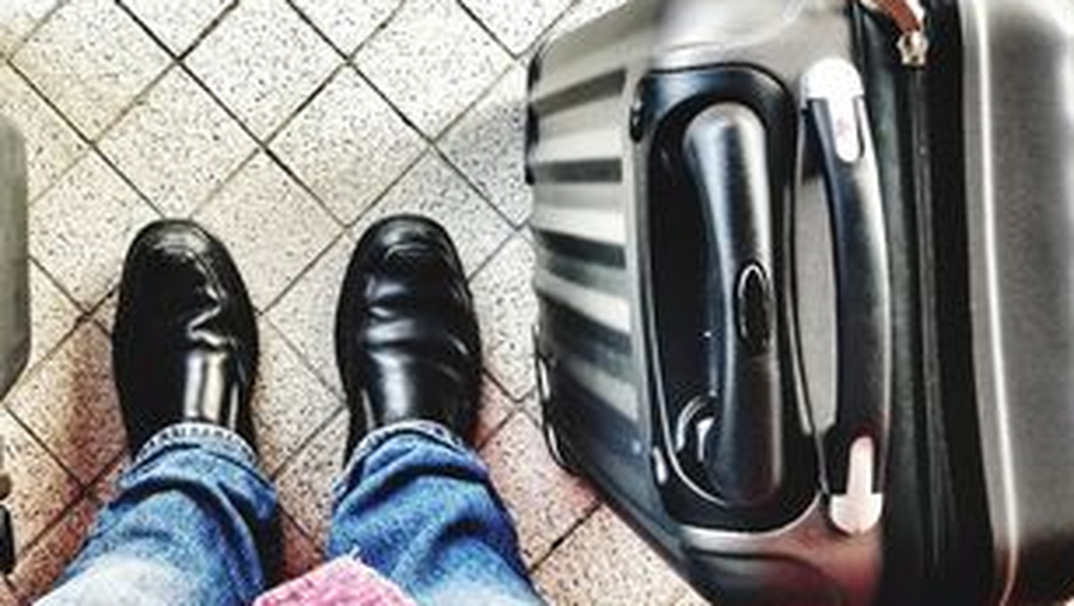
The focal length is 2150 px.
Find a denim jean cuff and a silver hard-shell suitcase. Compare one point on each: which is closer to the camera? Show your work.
Denim jean cuff: pixel (390, 436), depth ~ 147.3 cm
Silver hard-shell suitcase: pixel (834, 278), depth ~ 113.9 cm
Comparison: 113.9 < 147.3
Answer: silver hard-shell suitcase
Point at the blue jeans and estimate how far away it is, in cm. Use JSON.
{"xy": [236, 551], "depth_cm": 143.4}
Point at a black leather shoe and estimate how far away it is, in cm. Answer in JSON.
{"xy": [407, 331], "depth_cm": 149.5}
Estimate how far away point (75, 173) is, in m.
1.554
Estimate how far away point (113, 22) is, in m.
1.552
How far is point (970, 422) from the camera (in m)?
1.147
